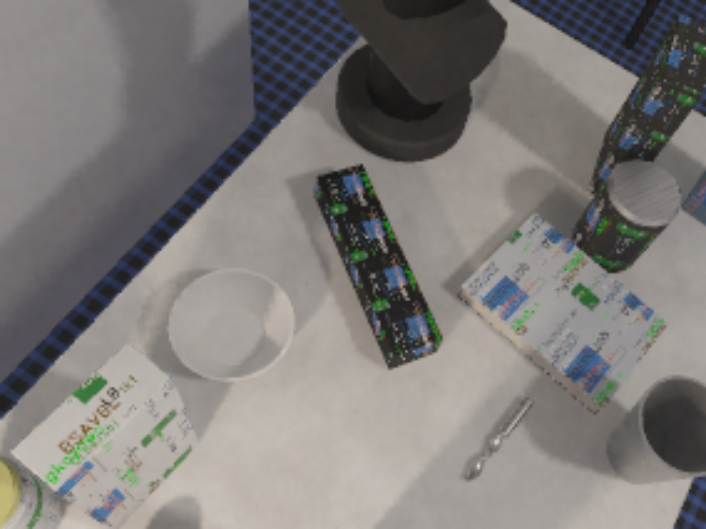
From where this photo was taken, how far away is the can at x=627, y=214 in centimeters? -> About 69.0 cm from the camera.
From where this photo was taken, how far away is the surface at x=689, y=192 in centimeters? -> About 83.9 cm from the camera.
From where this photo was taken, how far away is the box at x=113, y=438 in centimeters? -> About 50.5 cm from the camera.
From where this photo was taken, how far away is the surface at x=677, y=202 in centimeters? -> About 69.8 cm from the camera.
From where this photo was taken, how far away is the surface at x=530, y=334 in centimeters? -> About 72.4 cm from the camera.
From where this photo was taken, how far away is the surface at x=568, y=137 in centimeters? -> About 85.7 cm from the camera.
